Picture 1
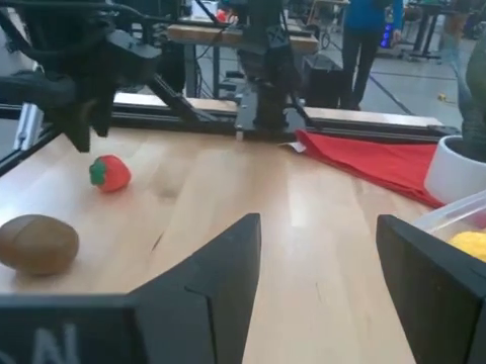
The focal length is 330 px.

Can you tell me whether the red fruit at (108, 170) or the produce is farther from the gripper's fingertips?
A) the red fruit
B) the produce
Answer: A
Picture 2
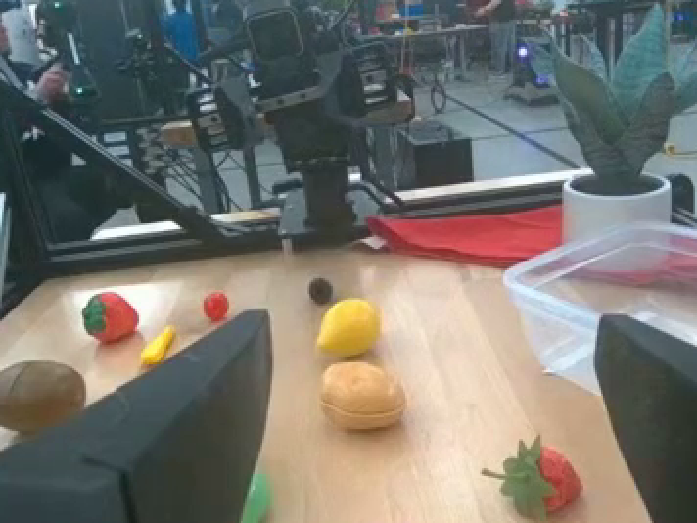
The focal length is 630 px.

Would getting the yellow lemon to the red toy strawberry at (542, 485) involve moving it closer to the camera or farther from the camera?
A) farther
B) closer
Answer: B
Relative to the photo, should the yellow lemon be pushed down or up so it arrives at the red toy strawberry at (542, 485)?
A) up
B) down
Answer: B
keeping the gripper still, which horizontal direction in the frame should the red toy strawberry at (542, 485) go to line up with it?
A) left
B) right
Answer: A
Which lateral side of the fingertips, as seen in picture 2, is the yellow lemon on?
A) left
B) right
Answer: A
